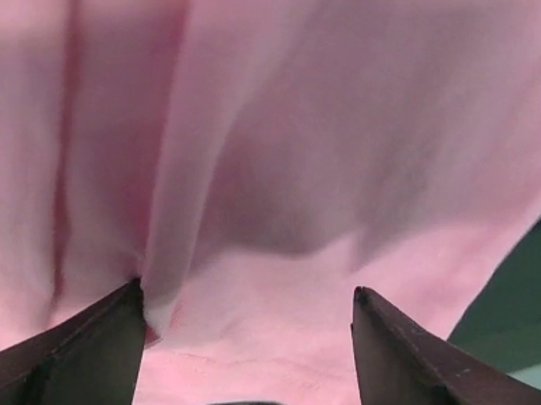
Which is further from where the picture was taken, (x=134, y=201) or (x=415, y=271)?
(x=415, y=271)

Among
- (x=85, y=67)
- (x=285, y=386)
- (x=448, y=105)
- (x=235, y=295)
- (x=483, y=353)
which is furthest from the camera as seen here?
(x=483, y=353)

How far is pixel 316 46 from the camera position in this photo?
0.11 metres

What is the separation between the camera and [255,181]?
131mm

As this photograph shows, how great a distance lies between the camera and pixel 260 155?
127 mm

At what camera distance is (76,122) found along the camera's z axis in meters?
0.11

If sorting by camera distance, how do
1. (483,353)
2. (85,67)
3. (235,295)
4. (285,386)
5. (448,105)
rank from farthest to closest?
(483,353) > (285,386) > (235,295) > (448,105) > (85,67)

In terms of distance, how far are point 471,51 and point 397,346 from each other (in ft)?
0.21

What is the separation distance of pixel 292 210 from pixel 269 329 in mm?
46

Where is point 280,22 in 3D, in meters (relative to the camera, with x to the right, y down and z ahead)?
(0.002, -0.034, 0.105)

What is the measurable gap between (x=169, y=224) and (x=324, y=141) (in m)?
0.04

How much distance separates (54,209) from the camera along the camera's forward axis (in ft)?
0.41

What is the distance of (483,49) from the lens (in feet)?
0.39

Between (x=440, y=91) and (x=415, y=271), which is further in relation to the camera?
(x=415, y=271)

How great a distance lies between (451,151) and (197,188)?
0.07m

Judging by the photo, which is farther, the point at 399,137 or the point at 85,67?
the point at 399,137

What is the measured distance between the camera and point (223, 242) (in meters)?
0.14

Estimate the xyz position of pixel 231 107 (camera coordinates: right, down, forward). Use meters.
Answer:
(-0.008, -0.020, 0.116)

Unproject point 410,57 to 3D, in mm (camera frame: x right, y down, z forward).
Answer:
(30, -31, 117)

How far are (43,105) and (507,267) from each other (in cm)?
15.8

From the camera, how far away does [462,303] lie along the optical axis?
17.9 cm

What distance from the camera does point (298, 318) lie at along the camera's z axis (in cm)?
16.5
